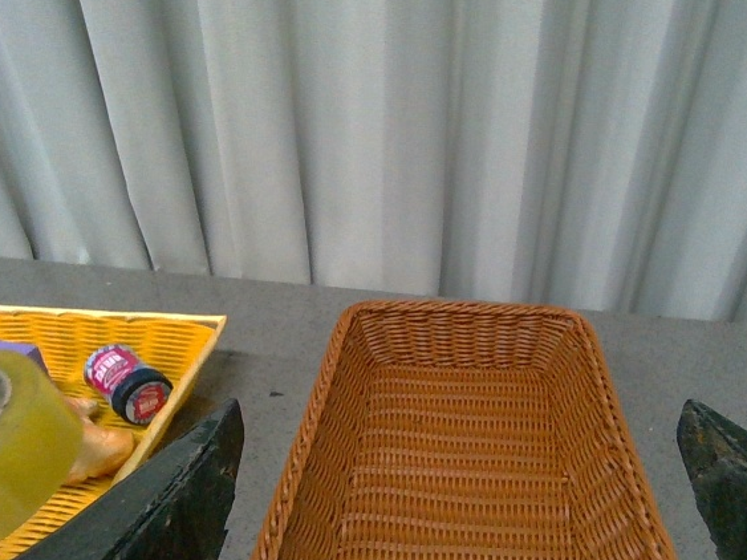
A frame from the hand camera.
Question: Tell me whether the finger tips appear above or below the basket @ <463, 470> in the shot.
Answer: Above

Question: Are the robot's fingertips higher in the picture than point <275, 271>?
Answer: No

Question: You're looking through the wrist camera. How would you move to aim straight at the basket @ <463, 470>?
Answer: Right by 1.5 in, then down by 10.4 in

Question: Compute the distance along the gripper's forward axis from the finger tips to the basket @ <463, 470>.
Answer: Roughly 8.6 in

